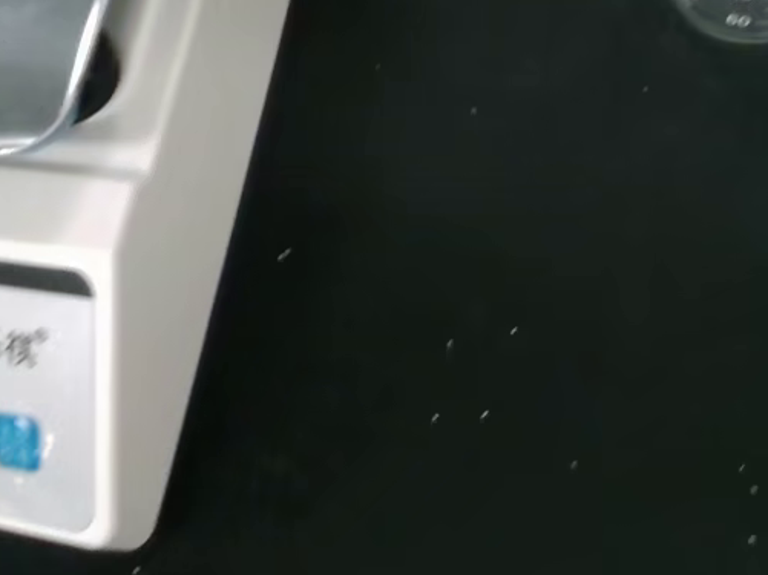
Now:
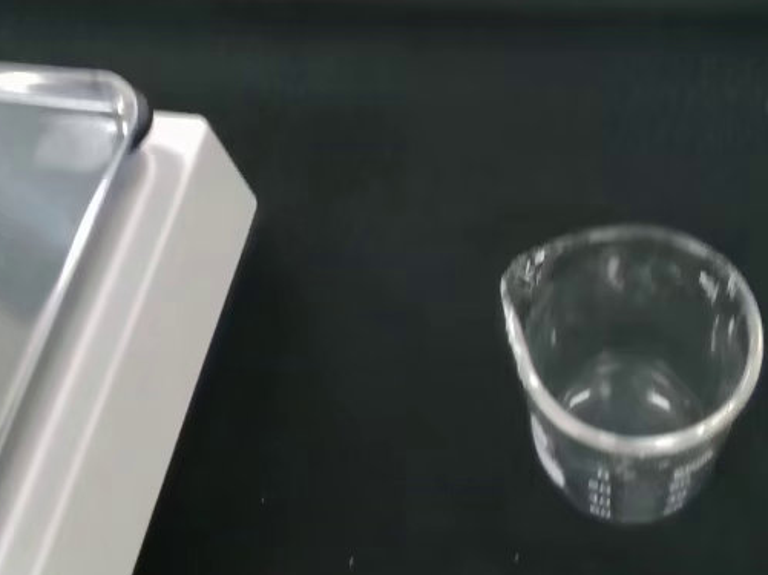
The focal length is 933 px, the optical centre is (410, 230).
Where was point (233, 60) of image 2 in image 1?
out of view
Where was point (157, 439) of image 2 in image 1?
[266, 4]
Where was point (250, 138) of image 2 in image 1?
out of view
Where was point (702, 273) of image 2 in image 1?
out of view
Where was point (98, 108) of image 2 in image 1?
out of view
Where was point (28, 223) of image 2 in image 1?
out of view
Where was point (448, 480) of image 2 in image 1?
[569, 27]
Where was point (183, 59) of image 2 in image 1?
out of view
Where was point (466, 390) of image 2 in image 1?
out of view
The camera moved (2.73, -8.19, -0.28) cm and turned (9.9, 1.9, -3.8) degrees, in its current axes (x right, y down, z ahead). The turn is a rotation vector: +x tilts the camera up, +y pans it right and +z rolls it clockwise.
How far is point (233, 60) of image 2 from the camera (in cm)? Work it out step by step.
In image 1: out of view, so can't triangulate
Depth by eye ≈ 36.8 cm
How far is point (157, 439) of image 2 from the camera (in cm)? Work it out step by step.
In image 1: (266, 4)
Lens distortion: small
With the camera's turn undone = (266, 4) rotated by (-9.9, -1.9, 3.8) degrees = (248, 159)
Disparity in y = 159 − 439 = -280 px
Pixels from centre = 159 − 230 = -71 px
Depth = (focal length × move down − pixels from centre × move ahead) / disparity = (933 × (-8.19) − (-71) × (-0.28)) / (-280) = (-7641.27 − 19.88) / (-280) = -7661.15 / (-280) = 27.4 cm
